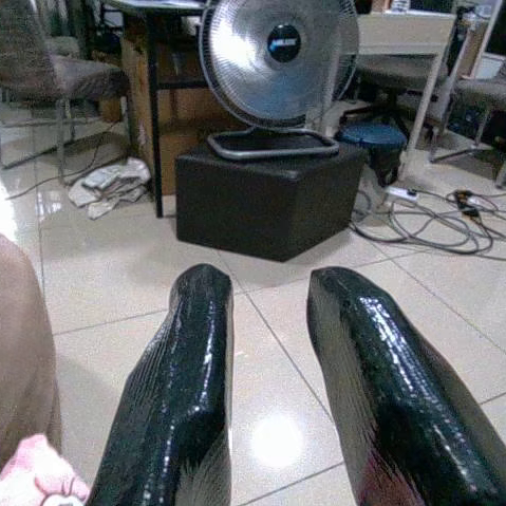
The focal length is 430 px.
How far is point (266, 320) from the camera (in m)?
1.07
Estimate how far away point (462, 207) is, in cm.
157.7
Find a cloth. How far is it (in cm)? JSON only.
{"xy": [37, 478], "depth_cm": 47.5}
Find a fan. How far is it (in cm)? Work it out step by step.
Position in the image: (276, 57)
Endpoints: (206, 79), (350, 79)
Size in pixels = 350 - 206 = 144 px
Physical size: about 38.9 cm
Depth = focal length * physical size / size in pixels = 430 * 38.9 / 144 = 116.2 cm
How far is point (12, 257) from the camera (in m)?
0.69
